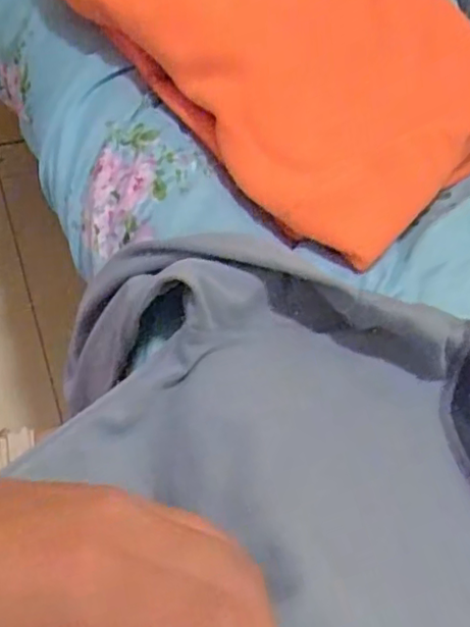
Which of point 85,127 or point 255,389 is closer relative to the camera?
point 255,389

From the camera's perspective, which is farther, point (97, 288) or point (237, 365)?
point (97, 288)

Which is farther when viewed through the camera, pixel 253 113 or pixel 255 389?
pixel 253 113

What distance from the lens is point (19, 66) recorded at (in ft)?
1.967

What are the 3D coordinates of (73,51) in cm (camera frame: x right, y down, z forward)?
(-13.9, -22.5, 54.5)

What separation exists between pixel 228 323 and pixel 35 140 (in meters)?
0.301

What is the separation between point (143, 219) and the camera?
1.493 ft

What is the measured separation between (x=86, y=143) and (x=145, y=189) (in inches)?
3.17

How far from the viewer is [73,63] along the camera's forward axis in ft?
1.777

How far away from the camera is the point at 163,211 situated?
1.492 ft

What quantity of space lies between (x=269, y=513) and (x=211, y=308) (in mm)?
115

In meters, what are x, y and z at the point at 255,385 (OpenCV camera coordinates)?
(0.011, 0.038, 0.361)

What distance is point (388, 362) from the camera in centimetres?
37.4

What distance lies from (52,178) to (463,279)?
321 millimetres

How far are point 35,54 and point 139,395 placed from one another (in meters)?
0.368

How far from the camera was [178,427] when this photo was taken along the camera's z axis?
36.0cm

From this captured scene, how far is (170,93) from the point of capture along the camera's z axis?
1.629ft

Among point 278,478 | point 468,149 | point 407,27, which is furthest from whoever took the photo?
point 407,27

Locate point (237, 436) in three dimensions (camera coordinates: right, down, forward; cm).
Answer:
(0.1, 6.2, 34.4)

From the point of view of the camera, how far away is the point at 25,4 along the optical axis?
61.5 centimetres

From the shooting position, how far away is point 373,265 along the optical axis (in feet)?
1.428

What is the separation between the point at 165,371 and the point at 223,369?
0.108 feet

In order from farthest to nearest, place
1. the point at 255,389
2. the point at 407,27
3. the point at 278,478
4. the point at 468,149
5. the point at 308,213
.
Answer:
the point at 407,27
the point at 468,149
the point at 308,213
the point at 255,389
the point at 278,478
